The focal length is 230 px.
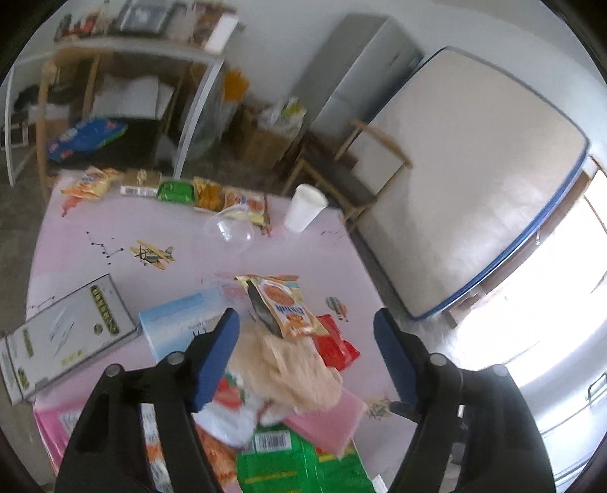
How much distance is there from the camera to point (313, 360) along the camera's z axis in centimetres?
22.3

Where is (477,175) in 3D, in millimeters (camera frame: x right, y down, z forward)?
(1044, -480, 1054)

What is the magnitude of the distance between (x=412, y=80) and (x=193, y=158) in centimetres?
178.3

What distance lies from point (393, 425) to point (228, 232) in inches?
17.37

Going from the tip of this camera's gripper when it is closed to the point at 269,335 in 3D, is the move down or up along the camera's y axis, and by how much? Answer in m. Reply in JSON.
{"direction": "down", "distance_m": 0.041}

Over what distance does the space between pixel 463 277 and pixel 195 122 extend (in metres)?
1.594

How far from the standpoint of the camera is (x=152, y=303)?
0.245 m

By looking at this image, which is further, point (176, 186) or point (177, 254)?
point (176, 186)

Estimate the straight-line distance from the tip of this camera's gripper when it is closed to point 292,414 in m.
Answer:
0.159

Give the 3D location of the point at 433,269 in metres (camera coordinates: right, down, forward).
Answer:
(0.794, 0.090, 1.271)

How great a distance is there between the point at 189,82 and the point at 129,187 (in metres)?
1.336

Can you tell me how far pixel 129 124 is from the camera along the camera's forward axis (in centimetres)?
51.5

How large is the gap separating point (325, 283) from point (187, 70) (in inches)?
63.94

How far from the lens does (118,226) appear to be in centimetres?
27.5

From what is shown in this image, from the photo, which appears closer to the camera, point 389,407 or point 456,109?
point 389,407

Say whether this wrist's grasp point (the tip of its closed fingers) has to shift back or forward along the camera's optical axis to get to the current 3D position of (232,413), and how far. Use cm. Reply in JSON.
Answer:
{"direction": "forward", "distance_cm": 2.9}

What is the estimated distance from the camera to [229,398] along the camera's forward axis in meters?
0.170

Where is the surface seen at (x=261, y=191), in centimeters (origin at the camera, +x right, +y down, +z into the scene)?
(-26.8, -40.9, 143.7)

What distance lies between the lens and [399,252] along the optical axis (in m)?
1.448

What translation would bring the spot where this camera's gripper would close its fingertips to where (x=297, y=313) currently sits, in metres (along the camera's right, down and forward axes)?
(-0.007, 0.029, 0.120)

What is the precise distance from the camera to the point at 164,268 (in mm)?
285

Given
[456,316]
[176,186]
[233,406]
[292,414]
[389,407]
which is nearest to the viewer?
[233,406]

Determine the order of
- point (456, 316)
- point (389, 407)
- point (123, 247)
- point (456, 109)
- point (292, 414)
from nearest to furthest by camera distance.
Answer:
1. point (292, 414)
2. point (123, 247)
3. point (389, 407)
4. point (456, 109)
5. point (456, 316)

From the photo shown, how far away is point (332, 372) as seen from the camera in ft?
0.842

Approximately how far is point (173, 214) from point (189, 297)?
7.23 inches

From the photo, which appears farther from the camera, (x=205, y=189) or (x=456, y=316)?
(x=456, y=316)

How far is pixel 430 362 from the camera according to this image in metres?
0.075
